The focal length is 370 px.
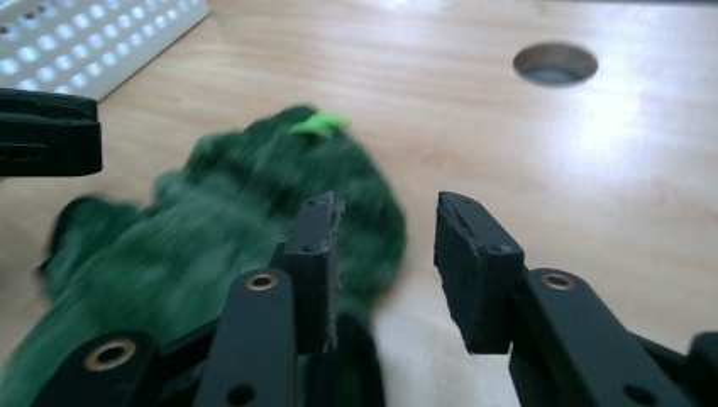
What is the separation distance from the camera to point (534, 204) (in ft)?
0.569

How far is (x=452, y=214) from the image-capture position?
8.5 centimetres

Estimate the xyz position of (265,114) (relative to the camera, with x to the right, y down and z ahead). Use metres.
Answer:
(-0.064, -0.061, 0.254)

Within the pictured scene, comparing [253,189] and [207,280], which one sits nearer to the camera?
[207,280]

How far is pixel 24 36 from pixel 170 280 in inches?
9.12

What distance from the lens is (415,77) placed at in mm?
251

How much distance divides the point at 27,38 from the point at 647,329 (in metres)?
0.383

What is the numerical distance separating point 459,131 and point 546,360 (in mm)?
169

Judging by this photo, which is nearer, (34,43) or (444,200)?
(444,200)

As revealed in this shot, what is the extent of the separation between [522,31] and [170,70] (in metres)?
0.286

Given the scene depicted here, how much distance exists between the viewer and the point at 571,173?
0.592 ft

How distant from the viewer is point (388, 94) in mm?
244

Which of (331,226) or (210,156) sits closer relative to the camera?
(331,226)

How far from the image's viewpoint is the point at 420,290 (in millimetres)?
157

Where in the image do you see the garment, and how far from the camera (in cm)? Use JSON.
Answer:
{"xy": [220, 229], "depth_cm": 15.7}

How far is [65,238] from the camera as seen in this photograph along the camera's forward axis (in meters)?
0.175

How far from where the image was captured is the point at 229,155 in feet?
0.603

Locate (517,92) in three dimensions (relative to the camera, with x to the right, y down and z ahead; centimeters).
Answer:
(9.7, -6.8, 22.4)
